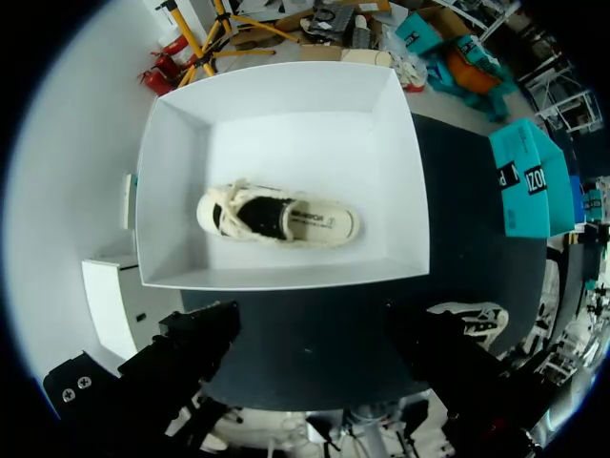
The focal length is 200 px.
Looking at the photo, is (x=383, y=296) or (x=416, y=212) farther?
(x=383, y=296)

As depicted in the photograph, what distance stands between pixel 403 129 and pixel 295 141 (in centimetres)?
19.3

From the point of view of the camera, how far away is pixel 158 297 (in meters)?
0.42

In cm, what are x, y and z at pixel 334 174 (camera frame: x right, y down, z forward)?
(3.5, -10.9, 34.2)

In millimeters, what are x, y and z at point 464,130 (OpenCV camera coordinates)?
(383, -270, 351)

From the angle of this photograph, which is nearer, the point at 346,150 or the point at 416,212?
the point at 416,212

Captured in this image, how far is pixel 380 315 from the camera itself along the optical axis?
0.35 meters

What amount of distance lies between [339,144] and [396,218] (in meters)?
0.17

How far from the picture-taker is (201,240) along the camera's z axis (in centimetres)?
33.8

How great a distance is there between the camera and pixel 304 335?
346mm

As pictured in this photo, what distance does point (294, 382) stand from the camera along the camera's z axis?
1.142 feet

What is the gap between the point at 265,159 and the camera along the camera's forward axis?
33.8 centimetres

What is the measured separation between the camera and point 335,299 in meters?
0.35

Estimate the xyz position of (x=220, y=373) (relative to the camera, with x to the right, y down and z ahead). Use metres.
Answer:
(-0.213, 0.312, 0.344)

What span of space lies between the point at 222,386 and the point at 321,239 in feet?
1.39

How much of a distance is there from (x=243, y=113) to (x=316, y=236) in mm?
273

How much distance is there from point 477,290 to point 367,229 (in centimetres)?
33.8

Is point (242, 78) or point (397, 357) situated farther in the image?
point (397, 357)

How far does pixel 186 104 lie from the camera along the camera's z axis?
24.0 centimetres

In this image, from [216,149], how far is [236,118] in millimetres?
74

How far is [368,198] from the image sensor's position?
13.56 inches
